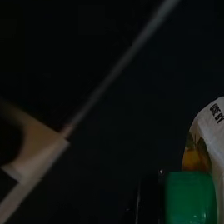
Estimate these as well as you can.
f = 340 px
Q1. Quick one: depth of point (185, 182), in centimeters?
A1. 8.7

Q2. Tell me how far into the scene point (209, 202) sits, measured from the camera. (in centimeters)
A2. 8.1

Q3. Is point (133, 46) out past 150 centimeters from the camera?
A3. No.

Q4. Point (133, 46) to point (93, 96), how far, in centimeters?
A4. 14.6

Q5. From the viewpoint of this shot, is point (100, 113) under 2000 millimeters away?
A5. Yes.

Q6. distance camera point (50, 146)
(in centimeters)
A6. 73.1

